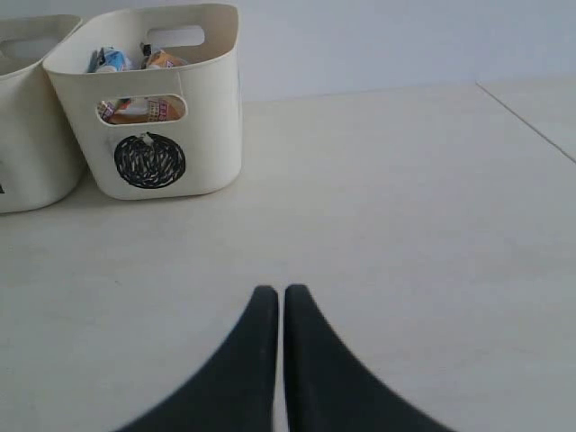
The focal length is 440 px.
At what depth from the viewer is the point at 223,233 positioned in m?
0.420

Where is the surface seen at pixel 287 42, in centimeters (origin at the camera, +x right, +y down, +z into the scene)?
(0.1, -21.8, 62.8)

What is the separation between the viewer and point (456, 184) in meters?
0.464

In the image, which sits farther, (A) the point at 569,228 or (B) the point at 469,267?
(A) the point at 569,228

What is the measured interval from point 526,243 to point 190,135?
316 millimetres

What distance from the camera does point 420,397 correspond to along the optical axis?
27.8 cm

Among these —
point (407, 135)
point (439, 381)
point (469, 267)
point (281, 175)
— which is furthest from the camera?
point (407, 135)

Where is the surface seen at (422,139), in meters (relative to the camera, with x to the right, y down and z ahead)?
(0.168, -0.072, 0.549)

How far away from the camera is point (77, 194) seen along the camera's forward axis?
0.489m

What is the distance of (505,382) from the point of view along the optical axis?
0.931ft

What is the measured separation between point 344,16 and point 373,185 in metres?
0.277

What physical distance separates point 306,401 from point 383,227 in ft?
1.176

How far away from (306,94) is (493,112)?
0.262 meters

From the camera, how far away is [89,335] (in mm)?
332

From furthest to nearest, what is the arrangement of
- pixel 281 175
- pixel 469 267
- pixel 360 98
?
pixel 360 98 > pixel 281 175 > pixel 469 267

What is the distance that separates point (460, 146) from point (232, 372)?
511 mm

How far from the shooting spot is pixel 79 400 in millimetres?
289

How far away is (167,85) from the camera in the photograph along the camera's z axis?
0.386 m

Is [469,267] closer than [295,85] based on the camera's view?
Yes

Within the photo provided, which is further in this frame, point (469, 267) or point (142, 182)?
point (142, 182)

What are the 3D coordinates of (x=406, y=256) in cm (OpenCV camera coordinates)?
(10.2, 5.1, 38.1)

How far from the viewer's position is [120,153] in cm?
42.9

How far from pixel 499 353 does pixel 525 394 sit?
1.19 inches
